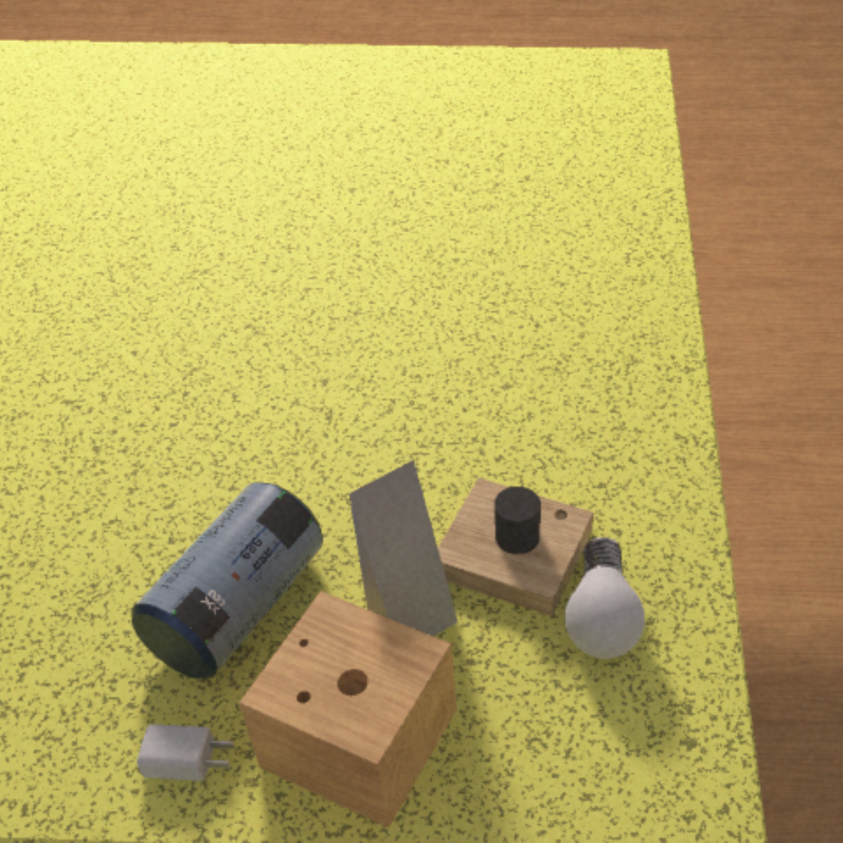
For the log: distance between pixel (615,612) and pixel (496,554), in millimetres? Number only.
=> 106
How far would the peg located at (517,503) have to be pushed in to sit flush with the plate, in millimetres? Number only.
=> 35
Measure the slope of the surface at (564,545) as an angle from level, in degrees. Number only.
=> 1
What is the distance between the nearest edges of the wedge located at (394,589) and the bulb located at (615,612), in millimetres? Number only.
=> 75
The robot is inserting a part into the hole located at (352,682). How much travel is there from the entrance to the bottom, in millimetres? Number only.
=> 12
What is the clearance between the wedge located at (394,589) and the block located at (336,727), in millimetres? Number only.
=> 19
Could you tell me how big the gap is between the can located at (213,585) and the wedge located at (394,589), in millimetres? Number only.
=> 48
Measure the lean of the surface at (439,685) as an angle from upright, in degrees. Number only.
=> 0
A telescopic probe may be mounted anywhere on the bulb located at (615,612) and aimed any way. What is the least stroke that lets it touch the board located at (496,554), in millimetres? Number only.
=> 7
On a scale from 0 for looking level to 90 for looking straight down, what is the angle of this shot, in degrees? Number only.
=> 45
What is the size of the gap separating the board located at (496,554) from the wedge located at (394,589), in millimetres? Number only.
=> 8
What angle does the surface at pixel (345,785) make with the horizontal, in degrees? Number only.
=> 90
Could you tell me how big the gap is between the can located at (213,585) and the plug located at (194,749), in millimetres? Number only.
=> 34
